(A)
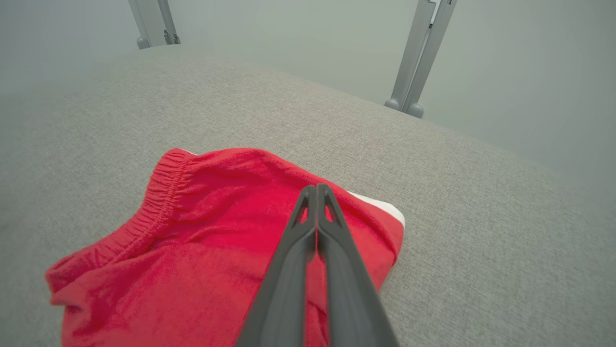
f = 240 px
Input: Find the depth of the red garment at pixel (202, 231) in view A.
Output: 16.4 centimeters
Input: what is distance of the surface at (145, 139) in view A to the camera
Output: 26.6 centimeters
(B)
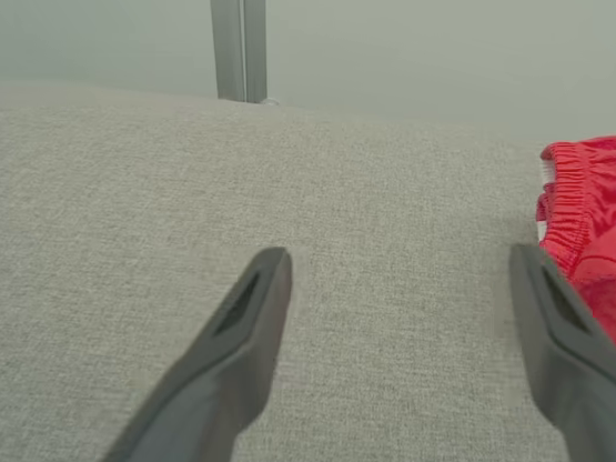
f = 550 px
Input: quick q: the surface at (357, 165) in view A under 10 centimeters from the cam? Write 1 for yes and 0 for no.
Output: 0
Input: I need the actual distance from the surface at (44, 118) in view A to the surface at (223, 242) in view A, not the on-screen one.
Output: 34.8 centimeters
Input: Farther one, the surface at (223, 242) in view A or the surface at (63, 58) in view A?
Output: the surface at (63, 58) in view A
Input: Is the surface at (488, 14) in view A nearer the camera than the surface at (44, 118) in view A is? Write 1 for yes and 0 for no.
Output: 0
